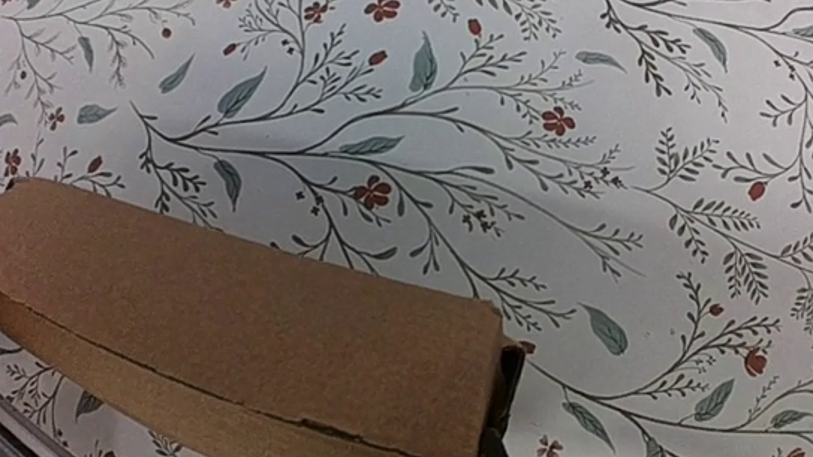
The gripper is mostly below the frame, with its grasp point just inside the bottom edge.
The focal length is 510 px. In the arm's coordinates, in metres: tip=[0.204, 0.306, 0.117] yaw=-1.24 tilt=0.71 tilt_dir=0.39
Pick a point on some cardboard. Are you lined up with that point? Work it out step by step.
Cardboard: pixel (327, 379)
Going straight down, the gripper lands at: (481, 386)
Gap right in the picture ≈ -0.024 m
Gap up in the picture ≈ 0.016 m
Picture right, in the arm's axes = (cos(yaw), sin(yaw)) = (cos(-1.24), sin(-1.24)) = (0.325, -0.946)
Picture up, in the arm's axes = (-sin(yaw), cos(yaw)) = (0.946, 0.325)
Move = gap right × picture right + gap up × picture up = -0.024 × (0.325, -0.946) + 0.016 × (0.946, 0.325) = (0.007, 0.028) m
New position = tip + move = (0.204, 0.306) + (0.007, 0.028) = (0.211, 0.334) m
Length of the move = √(0.007² + 0.028²) = 0.029 m
Lined up (within 0.02 m)? 0.029 ≥ 0.02, so no
